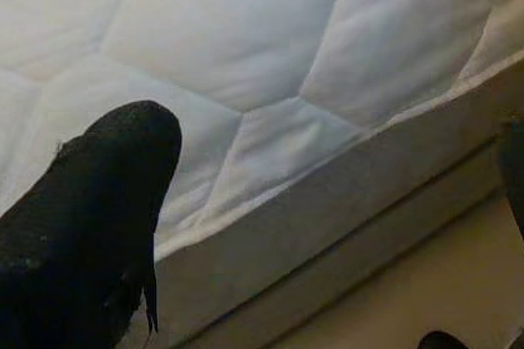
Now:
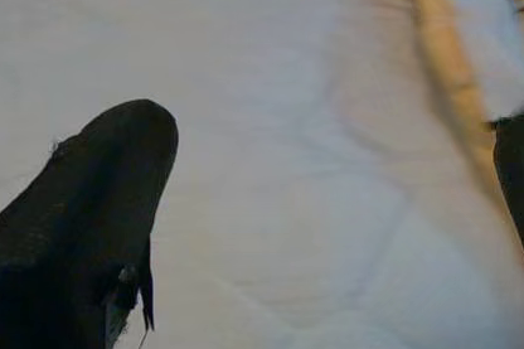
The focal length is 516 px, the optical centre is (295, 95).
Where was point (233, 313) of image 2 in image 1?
out of view
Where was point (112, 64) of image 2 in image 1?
out of view
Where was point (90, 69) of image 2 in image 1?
out of view
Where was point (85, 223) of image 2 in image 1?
on the gripper
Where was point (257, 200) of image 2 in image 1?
out of view
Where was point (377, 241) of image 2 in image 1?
out of view
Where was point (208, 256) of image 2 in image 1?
out of view
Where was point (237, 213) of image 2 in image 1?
out of view
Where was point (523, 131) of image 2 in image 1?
on the gripper
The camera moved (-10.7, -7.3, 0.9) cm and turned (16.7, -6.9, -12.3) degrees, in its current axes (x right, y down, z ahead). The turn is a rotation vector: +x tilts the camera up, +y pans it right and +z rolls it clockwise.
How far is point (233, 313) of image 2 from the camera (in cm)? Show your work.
Same point in image 1: out of view, so can't triangulate
Depth by eye ≈ 28.7 cm
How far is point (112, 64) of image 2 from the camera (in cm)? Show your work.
Same point in image 1: out of view, so can't triangulate
Depth by eye ≈ 46.1 cm
